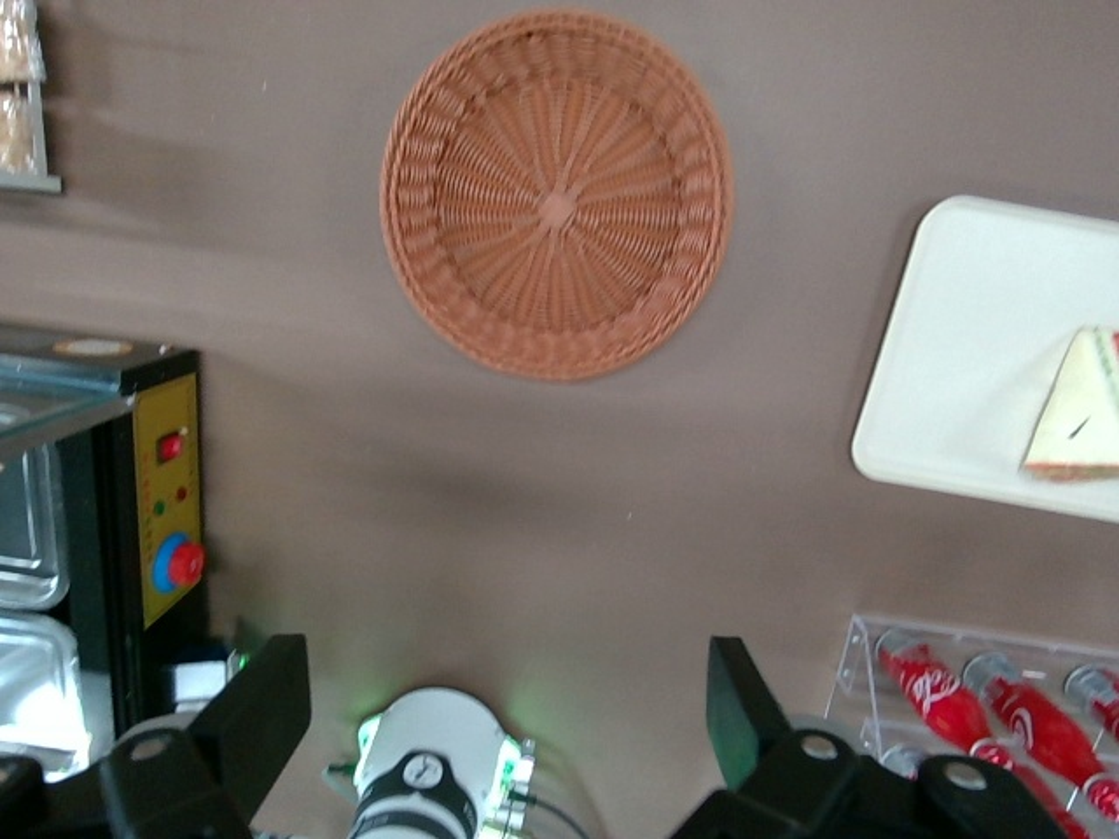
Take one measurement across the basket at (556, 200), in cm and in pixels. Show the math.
True size ~ 28.9 cm
Edges: (382, 194), (731, 194)
Apparent size = 731 - 382 = 349 px
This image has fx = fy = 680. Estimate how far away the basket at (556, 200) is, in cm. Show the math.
Depth = focal length * true size / apparent size = 680 * 28.9 / 349 = 56.3 cm
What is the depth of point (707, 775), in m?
0.78
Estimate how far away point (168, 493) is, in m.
0.64
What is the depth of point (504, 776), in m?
0.77
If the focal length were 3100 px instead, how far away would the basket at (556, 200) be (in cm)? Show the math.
Depth = focal length * true size / apparent size = 3100 * 28.9 / 349 = 256.7 cm
